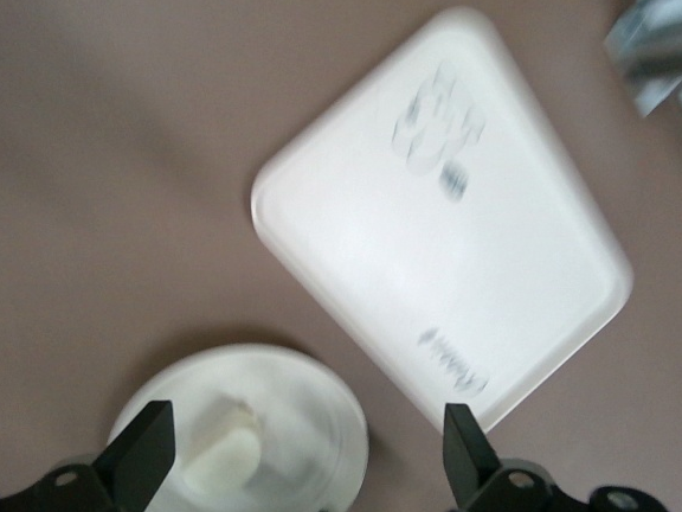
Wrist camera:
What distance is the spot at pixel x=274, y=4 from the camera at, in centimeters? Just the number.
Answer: 30
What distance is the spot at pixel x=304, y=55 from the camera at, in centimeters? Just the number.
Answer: 31
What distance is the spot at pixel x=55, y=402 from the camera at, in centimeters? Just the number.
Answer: 33
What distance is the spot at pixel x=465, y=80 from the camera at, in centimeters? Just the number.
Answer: 33
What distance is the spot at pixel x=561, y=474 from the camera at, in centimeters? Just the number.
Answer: 47
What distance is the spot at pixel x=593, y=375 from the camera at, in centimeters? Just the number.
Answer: 44
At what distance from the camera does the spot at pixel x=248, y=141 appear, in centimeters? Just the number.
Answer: 31
